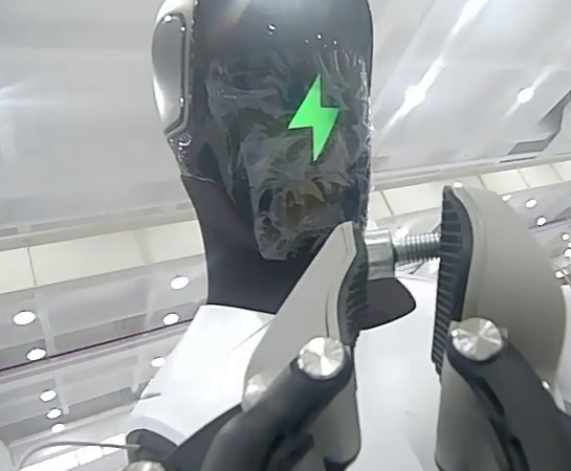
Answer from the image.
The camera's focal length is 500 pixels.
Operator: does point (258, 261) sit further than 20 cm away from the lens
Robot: yep
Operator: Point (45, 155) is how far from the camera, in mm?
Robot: approximately 4216 mm
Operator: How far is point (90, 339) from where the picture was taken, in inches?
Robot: approximately 216 in
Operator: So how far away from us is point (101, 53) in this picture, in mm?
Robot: approximately 3621 mm
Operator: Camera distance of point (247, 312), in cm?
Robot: approximately 37 cm
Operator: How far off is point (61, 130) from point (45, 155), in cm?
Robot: approximately 29 cm
